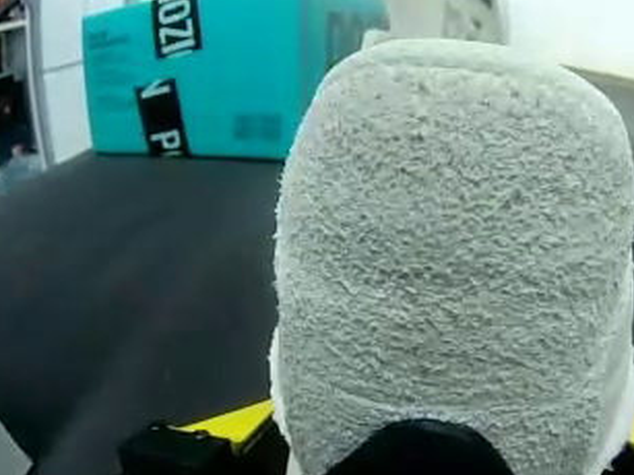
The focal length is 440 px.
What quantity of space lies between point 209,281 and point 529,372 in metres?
0.19

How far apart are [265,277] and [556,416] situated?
17.8 centimetres

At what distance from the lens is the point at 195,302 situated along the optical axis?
20.8cm

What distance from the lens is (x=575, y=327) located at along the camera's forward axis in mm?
55

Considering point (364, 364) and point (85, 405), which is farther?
point (85, 405)

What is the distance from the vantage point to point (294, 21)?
12.66 inches

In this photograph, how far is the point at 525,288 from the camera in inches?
2.21

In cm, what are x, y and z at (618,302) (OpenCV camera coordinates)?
(4.7, 1.1, 5.6)

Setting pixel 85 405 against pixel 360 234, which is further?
pixel 85 405

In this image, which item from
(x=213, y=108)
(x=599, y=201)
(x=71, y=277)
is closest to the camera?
(x=599, y=201)

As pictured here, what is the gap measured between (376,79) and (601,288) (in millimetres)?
46

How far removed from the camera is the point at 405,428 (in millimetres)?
61

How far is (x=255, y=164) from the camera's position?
0.39 metres

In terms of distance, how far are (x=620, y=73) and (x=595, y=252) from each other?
2800 mm

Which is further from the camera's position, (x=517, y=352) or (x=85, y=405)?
(x=85, y=405)

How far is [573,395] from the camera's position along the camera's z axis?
5.6 cm

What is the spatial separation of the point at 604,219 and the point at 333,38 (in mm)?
380

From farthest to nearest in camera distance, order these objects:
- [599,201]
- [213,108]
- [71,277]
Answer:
[213,108] > [71,277] > [599,201]

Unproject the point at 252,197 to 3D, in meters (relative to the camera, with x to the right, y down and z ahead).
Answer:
(-0.048, -0.029, 0.320)

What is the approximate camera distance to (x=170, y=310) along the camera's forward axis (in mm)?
202

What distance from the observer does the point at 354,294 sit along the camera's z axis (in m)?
0.07

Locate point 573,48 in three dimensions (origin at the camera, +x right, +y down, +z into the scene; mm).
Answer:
(1672, -1339, 2412)

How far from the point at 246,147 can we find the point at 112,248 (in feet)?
0.55
